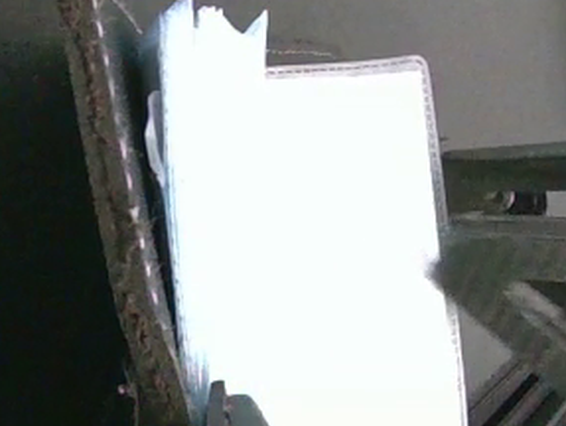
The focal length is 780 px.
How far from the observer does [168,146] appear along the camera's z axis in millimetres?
84

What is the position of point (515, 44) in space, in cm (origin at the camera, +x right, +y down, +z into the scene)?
(9.8, -7.2, 34.1)

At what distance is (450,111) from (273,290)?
6.73 inches

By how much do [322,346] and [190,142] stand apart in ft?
0.193

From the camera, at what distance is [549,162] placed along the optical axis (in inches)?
7.69

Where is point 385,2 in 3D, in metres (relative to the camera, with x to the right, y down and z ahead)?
(0.031, -0.065, 0.241)

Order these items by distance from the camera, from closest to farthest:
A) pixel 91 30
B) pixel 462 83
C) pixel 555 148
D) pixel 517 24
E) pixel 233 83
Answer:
pixel 91 30
pixel 233 83
pixel 555 148
pixel 462 83
pixel 517 24

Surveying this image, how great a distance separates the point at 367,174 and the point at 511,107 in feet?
0.690

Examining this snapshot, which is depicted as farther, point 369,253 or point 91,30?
point 369,253

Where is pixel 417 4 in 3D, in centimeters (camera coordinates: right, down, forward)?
(4.4, -6.9, 26.0)

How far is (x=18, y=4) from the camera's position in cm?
12.6

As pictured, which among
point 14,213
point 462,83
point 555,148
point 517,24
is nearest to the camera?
point 14,213

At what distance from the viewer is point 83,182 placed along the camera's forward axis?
139 millimetres

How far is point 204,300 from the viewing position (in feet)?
0.296

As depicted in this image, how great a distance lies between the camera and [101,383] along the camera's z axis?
14.2 centimetres

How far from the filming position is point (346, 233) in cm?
13.9

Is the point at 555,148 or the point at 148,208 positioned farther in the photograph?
the point at 555,148

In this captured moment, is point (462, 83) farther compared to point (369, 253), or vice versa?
point (462, 83)

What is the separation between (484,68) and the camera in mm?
309

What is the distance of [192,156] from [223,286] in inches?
0.76

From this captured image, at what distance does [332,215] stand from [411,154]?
0.023m

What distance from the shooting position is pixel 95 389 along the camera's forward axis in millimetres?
141
